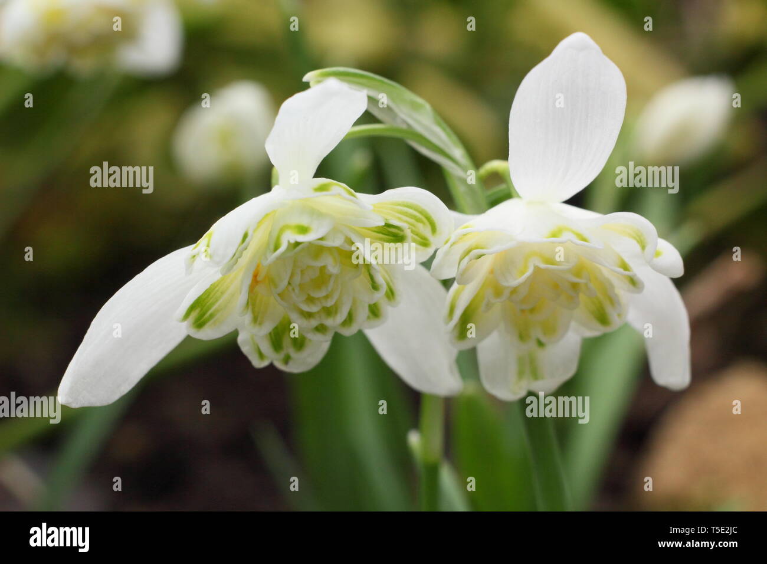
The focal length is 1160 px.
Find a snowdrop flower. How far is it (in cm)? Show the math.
Pixel: (285, 273)
Edges: (61, 380), (448, 212)
Span in pixels = √((448 - 61)² + (380 - 212)²) = 422 px
Physical span ≈ 4.1 cm
Depth = focal length · physical span / span in pixels = 1160 · 4.1 / 422 = 11.3 cm
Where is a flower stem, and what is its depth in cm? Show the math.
Pixel: (431, 451)
Edges: (429, 510), (431, 395)
Span in pixels = √((431 - 429)² + (510 - 395)²) = 115 px
Physical span ≈ 1.3 cm
Depth = focal length · physical span / span in pixels = 1160 · 1.3 / 115 = 13.1 cm
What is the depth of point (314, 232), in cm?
10.8
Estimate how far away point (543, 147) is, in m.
0.112
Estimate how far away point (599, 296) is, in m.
0.116
